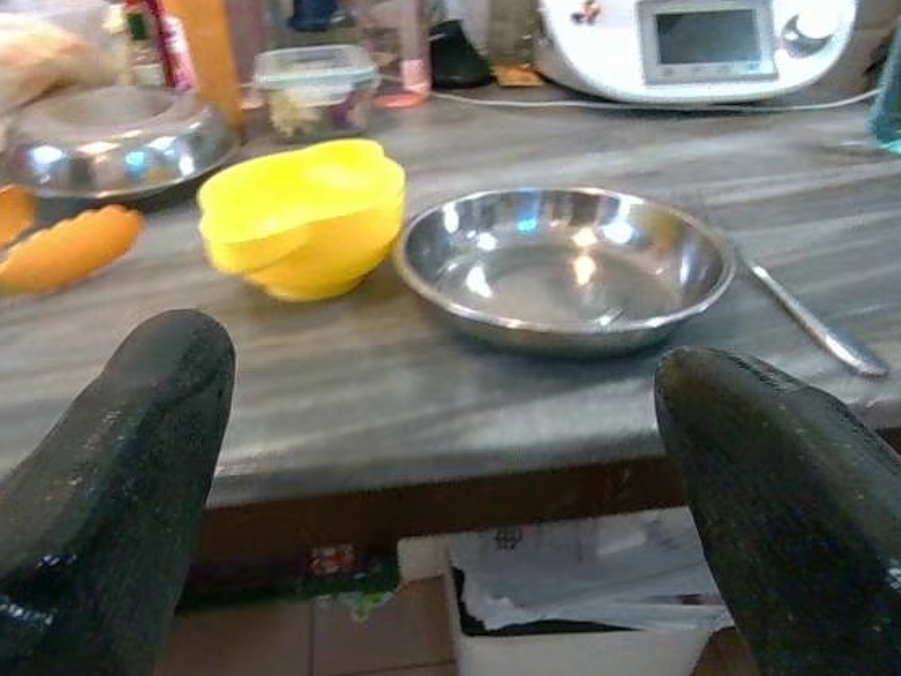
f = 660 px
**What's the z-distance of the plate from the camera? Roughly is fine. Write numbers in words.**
three hundred fifty-three millimetres

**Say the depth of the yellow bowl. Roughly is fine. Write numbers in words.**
three hundred one millimetres

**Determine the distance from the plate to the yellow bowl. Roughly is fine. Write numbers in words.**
one hundred forty-five millimetres

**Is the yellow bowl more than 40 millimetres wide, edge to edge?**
yes

